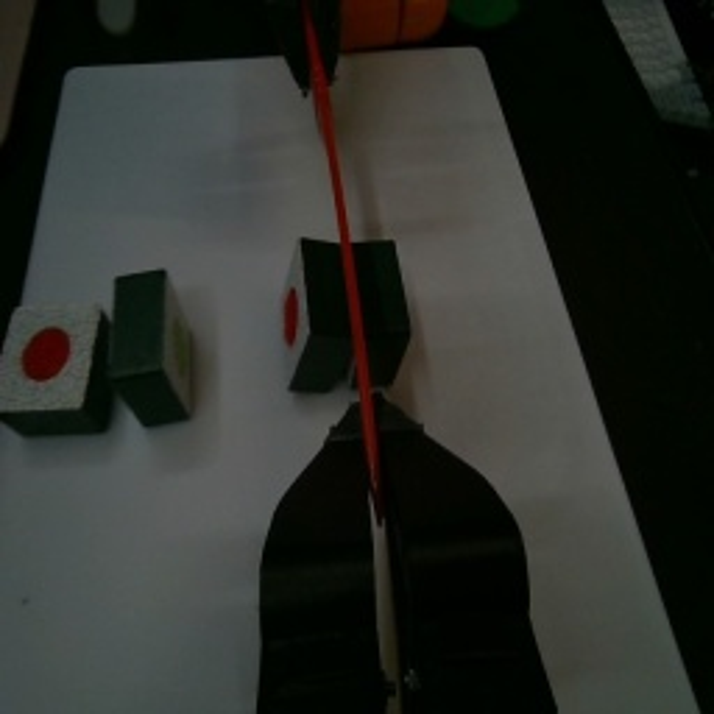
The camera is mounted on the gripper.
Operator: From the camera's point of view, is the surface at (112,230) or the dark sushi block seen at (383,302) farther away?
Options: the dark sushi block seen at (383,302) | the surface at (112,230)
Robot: the surface at (112,230)
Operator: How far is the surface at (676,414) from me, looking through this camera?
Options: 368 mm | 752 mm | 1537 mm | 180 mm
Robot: 180 mm
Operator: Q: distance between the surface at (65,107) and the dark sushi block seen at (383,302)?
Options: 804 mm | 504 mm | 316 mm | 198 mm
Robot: 198 mm
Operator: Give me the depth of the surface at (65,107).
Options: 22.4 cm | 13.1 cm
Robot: 22.4 cm
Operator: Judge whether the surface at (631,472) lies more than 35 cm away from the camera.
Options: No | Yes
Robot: No
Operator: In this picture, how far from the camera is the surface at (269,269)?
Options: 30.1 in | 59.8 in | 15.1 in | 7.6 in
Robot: 7.6 in
